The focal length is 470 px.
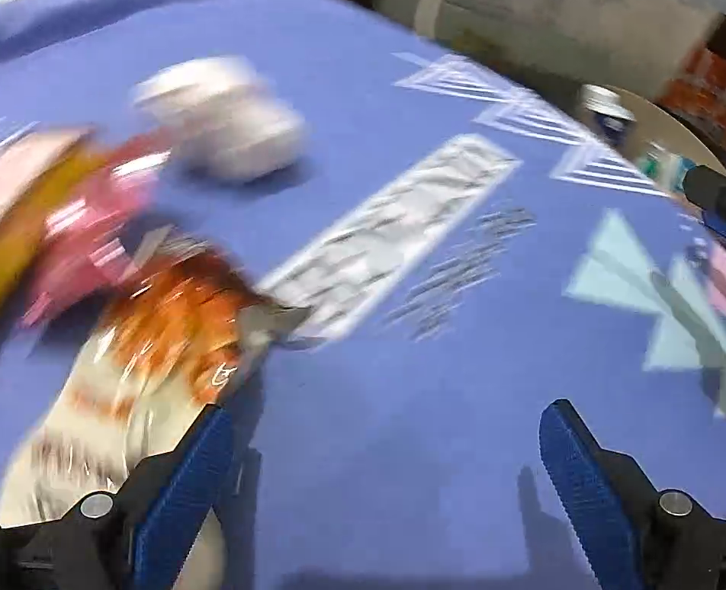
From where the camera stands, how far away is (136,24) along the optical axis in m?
0.318

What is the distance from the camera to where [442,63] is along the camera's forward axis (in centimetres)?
33.3

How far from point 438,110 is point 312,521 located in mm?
251

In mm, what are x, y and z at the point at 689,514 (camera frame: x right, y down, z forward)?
(58, 40, 62)

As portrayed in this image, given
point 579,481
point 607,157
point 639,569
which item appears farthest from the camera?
point 607,157

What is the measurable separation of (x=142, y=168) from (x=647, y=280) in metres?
0.257

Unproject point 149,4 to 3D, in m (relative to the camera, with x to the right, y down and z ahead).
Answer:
(-0.203, -0.267, 0.339)

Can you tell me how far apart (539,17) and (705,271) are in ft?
1.293

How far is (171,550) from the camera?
0.249ft

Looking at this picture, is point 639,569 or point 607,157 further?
point 607,157

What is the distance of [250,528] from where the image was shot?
0.126 metres

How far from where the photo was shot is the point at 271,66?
0.286m

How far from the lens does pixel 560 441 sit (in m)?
0.102

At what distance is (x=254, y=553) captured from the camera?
0.400 ft

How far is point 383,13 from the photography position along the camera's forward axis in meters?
0.574

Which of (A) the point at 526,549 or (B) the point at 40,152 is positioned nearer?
(A) the point at 526,549

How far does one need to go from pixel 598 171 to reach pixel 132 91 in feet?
1.011

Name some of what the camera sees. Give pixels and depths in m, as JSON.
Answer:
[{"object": "silver printed strip", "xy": [394, 230], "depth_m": 0.209}, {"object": "pink wrapper", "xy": [97, 236], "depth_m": 0.152}, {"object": "orange-and-white snack wrapper", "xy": [150, 358], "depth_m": 0.138}, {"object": "purple cloth", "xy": [441, 389], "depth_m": 0.167}]
